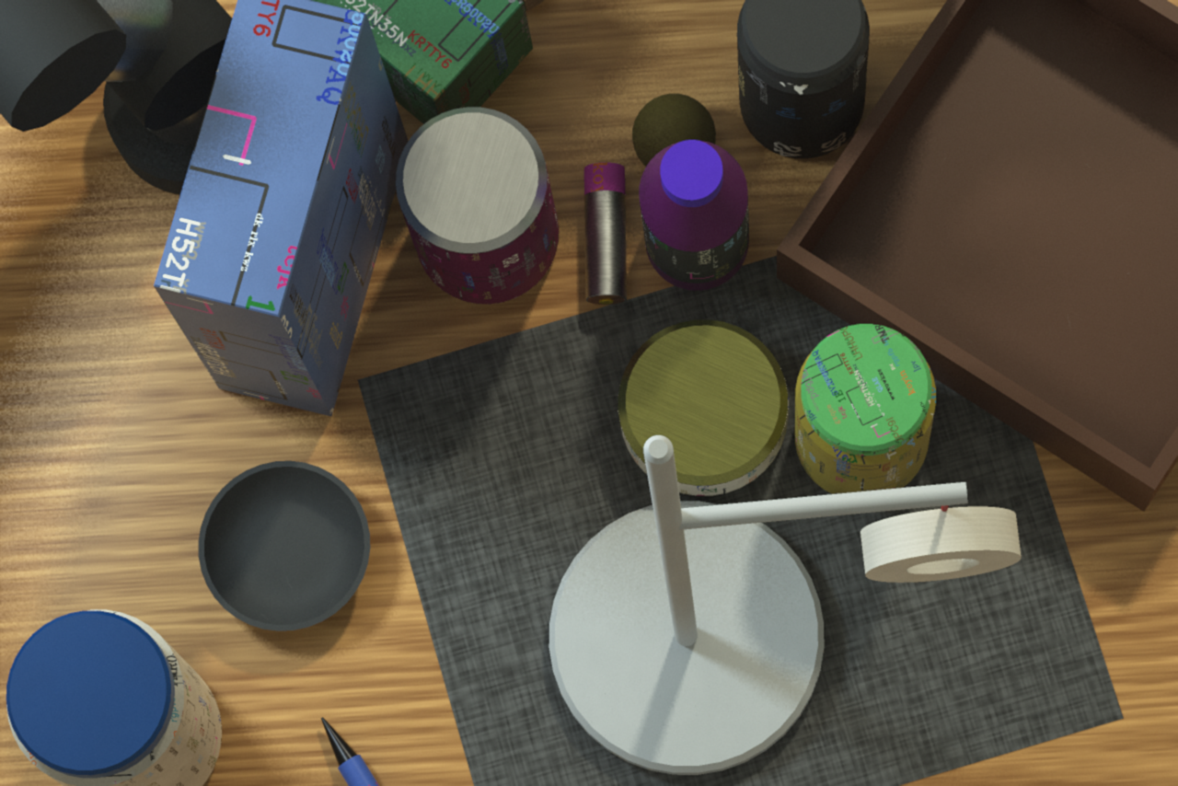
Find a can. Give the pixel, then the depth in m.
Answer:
(479, 204), 1.875 m

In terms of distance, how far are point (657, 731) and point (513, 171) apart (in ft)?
0.936

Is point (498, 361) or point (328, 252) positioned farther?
point (498, 361)

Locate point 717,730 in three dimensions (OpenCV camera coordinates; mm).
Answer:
(63, 167, 1909)

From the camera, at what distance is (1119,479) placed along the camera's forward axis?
190.8 centimetres

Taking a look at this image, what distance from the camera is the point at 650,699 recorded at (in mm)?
1914

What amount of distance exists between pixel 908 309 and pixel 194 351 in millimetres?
365

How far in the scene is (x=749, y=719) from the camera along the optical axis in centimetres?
190.9

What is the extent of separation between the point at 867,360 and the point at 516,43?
0.886 ft

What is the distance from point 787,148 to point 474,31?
0.563 ft

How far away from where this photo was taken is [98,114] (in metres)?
2.010

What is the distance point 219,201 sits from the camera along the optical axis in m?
1.775

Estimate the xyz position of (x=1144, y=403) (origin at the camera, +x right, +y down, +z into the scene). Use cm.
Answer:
(28.0, 0.5, 194.6)

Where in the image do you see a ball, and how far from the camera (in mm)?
[670,124], 1949 mm

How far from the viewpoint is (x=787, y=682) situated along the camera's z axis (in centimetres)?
191.2

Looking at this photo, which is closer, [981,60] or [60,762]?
[60,762]

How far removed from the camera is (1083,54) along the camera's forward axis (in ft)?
6.522

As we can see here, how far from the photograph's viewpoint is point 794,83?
6.115 feet
